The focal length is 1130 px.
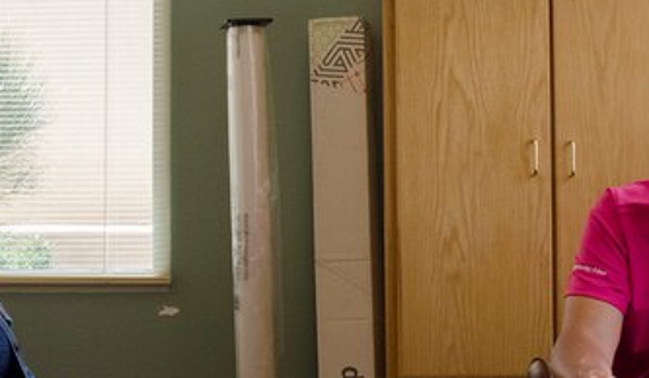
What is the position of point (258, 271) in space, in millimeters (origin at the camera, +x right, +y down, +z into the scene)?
(-199, 249, 3400)

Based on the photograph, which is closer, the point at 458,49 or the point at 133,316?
the point at 458,49

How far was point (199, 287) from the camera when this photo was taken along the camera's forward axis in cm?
375

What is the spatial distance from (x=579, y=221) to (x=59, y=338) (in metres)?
1.77

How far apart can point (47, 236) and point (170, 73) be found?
0.69 meters

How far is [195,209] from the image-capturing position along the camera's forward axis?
3.76 meters

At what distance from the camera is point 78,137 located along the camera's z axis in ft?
12.6

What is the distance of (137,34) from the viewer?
12.6 feet

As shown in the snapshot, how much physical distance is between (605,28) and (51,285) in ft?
6.43

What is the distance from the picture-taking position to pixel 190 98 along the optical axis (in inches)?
149

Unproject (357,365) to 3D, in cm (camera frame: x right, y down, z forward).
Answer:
(10, 53, 339)

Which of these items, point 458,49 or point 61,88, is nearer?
point 458,49

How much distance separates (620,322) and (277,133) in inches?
77.7

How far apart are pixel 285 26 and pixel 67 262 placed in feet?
3.52

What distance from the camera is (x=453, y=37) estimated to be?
310 cm

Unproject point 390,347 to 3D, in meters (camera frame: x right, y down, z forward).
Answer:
(0.18, 0.44, 3.12)

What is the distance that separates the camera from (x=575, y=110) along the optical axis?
10.1ft

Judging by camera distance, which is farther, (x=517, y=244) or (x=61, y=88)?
(x=61, y=88)

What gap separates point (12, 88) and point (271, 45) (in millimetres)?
896

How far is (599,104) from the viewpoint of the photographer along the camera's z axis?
10.1 feet

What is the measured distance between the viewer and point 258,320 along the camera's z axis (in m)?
3.40
